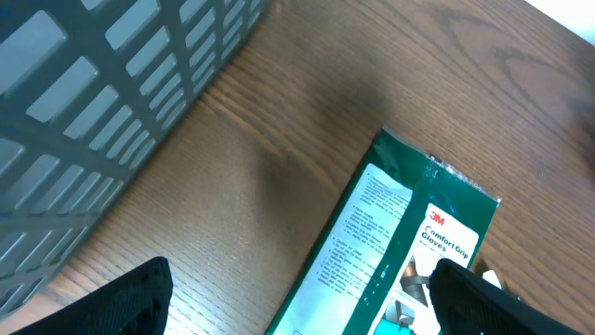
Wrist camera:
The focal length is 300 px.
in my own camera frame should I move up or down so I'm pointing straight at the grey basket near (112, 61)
up
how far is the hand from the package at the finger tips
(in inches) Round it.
8
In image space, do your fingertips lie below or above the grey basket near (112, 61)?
below
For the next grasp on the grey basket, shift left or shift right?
left
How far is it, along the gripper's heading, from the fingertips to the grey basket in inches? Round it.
2
